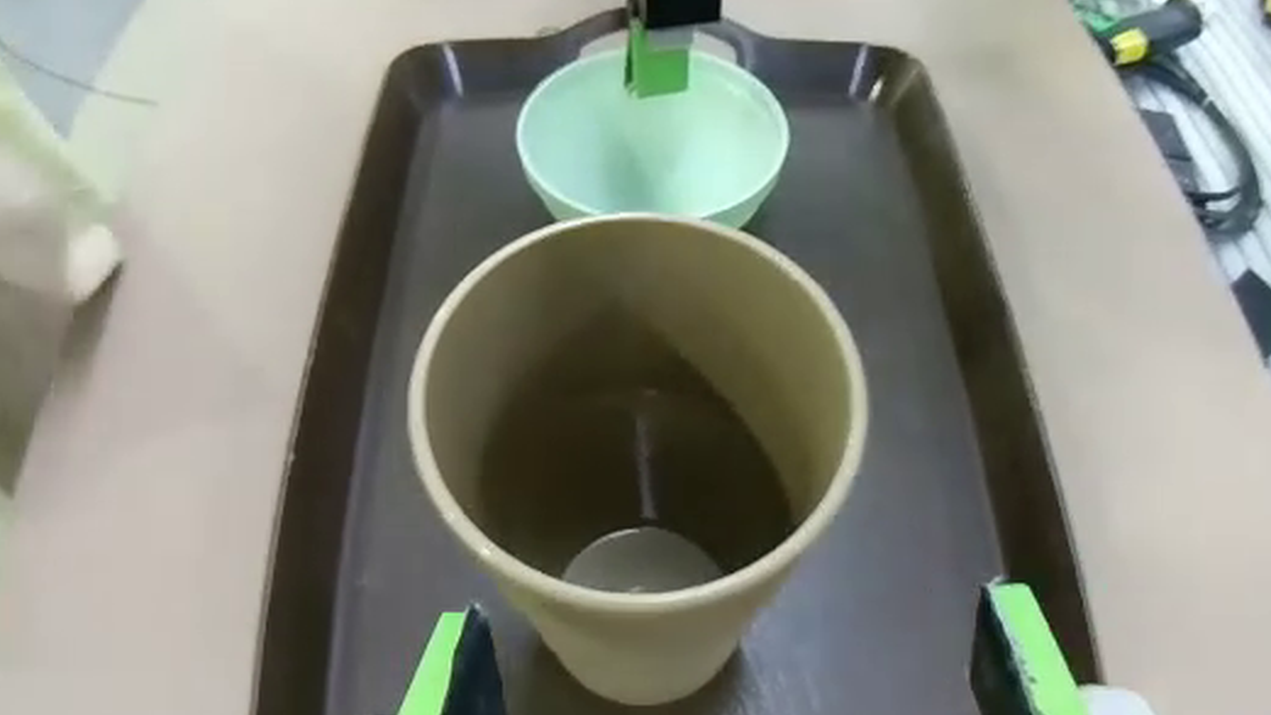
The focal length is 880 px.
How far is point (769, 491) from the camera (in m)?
0.242
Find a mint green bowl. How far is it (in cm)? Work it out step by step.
Position in the image: (701, 150)
Edge pixels: (518, 130), (786, 142)
Size in pixels = sqrt((786 - 518)^2 + (142 - 130)^2) = 268 px
Real size: about 11.3 cm
Depth = focal length * real size / size in pixels = 880 * 11.3 / 268 = 37.1 cm
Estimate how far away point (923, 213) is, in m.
0.417
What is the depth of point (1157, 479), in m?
0.343
